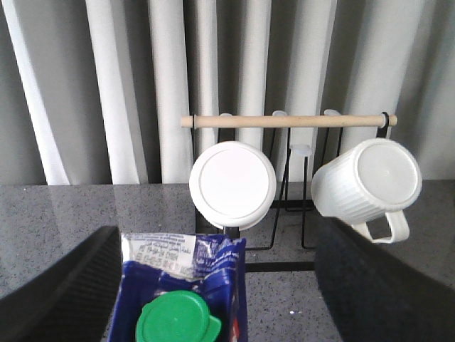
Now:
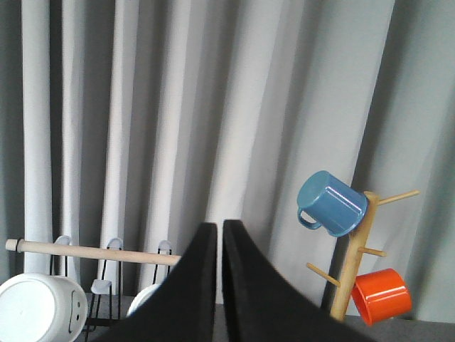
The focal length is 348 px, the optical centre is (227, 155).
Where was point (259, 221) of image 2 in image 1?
[413, 85]
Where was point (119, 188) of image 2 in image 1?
[264, 59]
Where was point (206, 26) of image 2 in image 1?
out of view
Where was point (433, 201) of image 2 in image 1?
out of view
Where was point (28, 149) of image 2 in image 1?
[163, 23]
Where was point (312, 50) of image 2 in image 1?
out of view
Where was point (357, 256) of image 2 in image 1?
out of view
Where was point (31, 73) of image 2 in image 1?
out of view
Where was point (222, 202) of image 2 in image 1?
[378, 64]
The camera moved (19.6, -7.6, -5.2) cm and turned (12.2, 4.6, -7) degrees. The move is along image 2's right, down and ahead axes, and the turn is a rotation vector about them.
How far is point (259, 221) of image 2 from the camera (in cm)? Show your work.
In image 1: (413, 85)
Lens distortion: small
With the camera's turn undone = (413, 85) rotated by (-12.2, -4.6, 7) degrees = (379, 181)
Shift in x = 379 − 259 = 120 px
Pixels from centre = 379 − 227 = 152 px
Depth = (focal length × move right − pixels from centre × move ahead) / shift = (348 × 19.6 − 152 × (-5.2)) / 120 = (6820.8 − (-790.4)) / 120 = 7611.2 / 120 = 63.4 cm
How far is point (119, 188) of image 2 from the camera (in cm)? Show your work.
In image 1: (264, 59)
Lens distortion: small
With the camera's turn undone = (264, 59) rotated by (-12.2, -4.6, 7) degrees = (242, 139)
Shift in x = 242 − 119 = 123 px
Pixels from centre = 242 − 227 = 15 px
Depth = (focal length × move right − pixels from centre × move ahead) / shift = (348 × 19.6 − 15 × (-5.2)) / 123 = (6820.8 − (-78)) / 123 = 6898.8 / 123 = 56.1 cm
